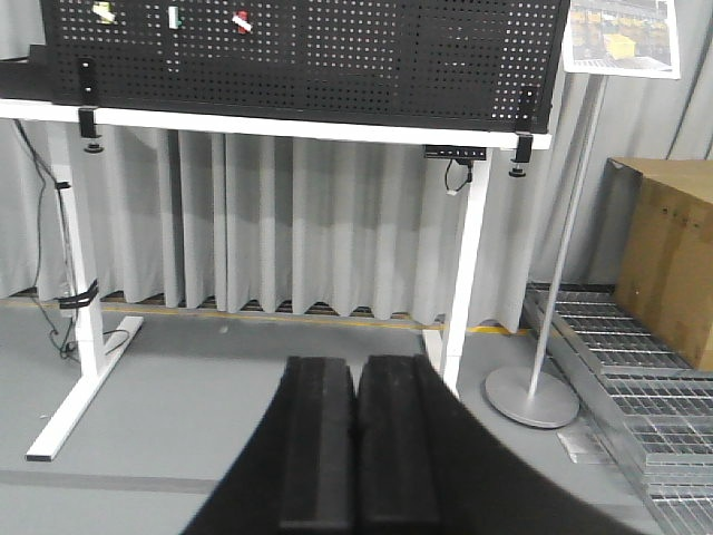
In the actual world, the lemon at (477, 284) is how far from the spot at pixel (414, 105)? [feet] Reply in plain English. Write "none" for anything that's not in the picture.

none

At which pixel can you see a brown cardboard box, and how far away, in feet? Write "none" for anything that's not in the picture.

(668, 262), 5.4 feet

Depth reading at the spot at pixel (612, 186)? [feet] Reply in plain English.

From the viewpoint of this photo, the spot at pixel (612, 186) is 6.6 feet away.

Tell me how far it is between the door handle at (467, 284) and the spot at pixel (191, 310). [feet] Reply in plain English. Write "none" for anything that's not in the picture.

none

